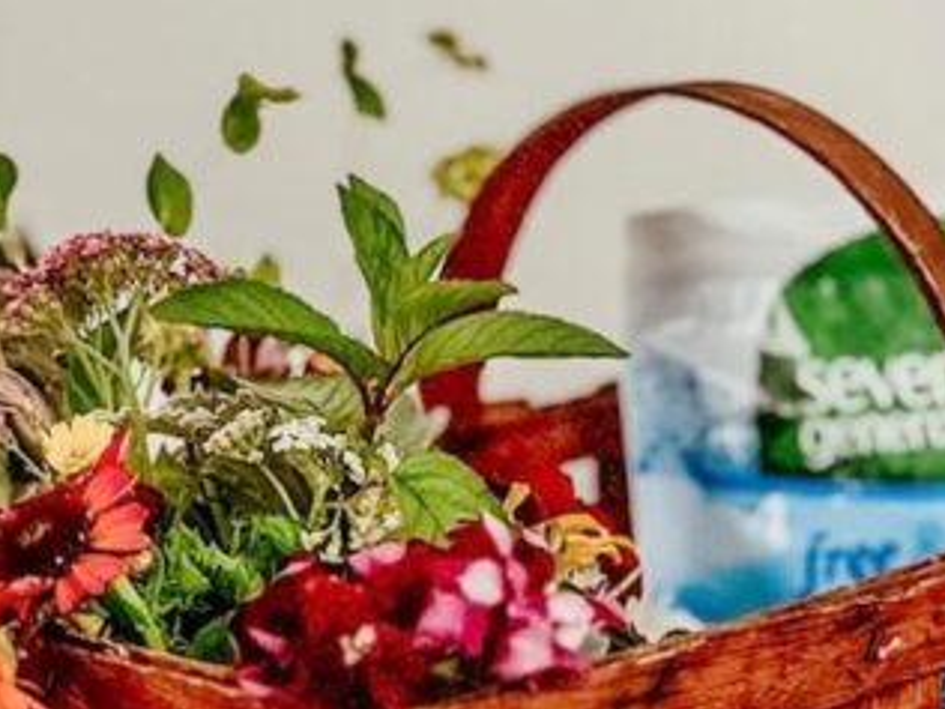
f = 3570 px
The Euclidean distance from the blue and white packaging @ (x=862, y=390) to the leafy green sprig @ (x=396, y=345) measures 22.4 cm.
